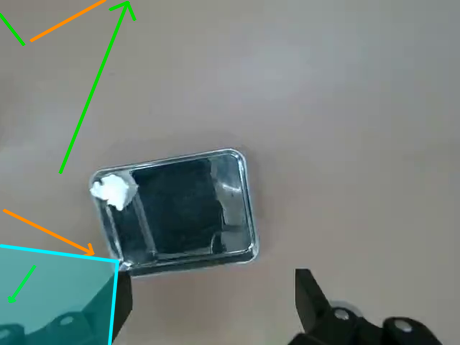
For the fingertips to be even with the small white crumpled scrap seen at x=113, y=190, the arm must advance 32 cm.
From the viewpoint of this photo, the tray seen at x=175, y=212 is 48 cm away.
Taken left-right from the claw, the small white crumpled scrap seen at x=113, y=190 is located 19 cm to the left.
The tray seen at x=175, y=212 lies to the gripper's left.
